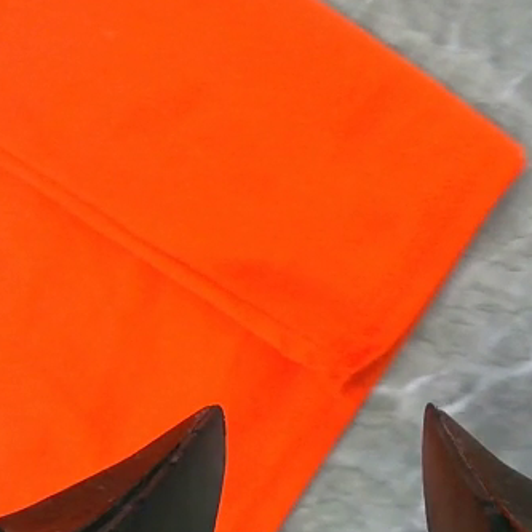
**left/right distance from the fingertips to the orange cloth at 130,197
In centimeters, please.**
6.7 cm to the left

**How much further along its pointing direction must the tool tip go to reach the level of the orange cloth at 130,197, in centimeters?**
Around 9.1 cm

